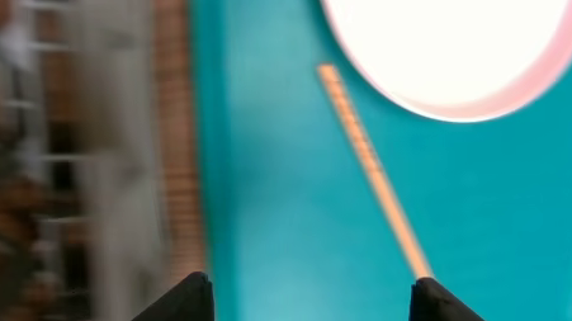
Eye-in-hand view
**Could you estimate how far the point at column 91, row 137 is from the camera in mm?**
Approx. 216 mm

**Could you estimate how far the point at column 74, row 48 is from the camera in mm?**
Approx. 204 mm

**Could you estimate how far the point at column 326, row 197 is from the camera in mm?**
Approx. 257 mm

